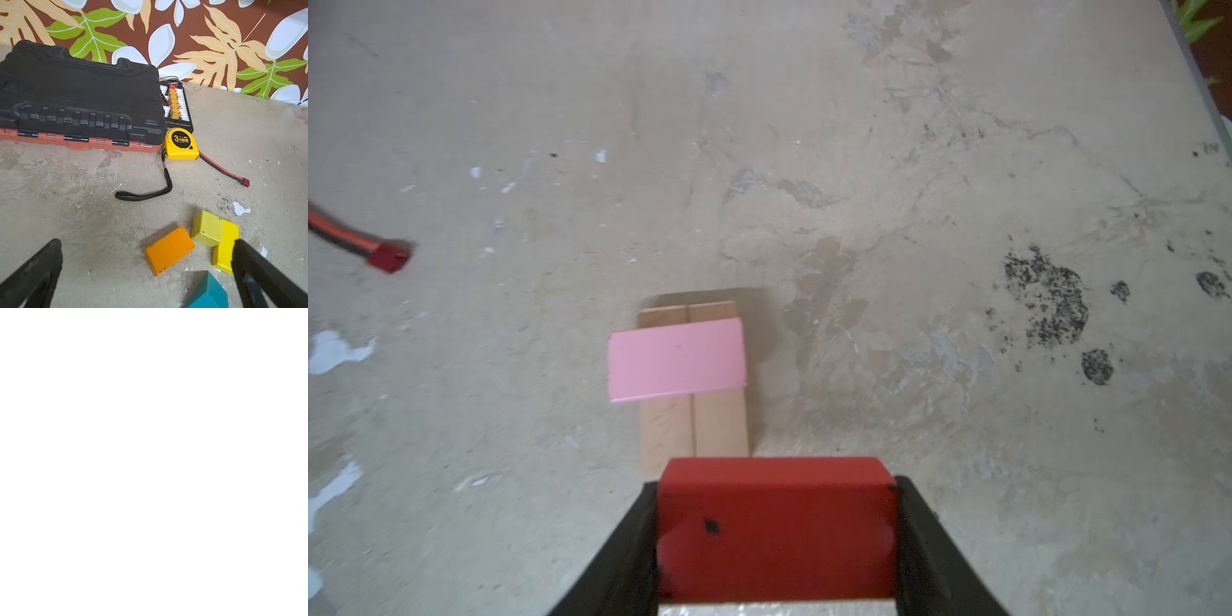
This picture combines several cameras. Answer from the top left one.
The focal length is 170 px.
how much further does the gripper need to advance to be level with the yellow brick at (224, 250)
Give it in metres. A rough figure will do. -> 0.08 metres
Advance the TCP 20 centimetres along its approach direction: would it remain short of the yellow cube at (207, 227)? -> no
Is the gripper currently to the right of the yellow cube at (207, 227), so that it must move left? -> no
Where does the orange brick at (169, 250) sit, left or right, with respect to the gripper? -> right
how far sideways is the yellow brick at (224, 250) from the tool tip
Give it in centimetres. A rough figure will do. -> right: 10 centimetres
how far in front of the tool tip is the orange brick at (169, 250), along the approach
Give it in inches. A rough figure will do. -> 3 inches
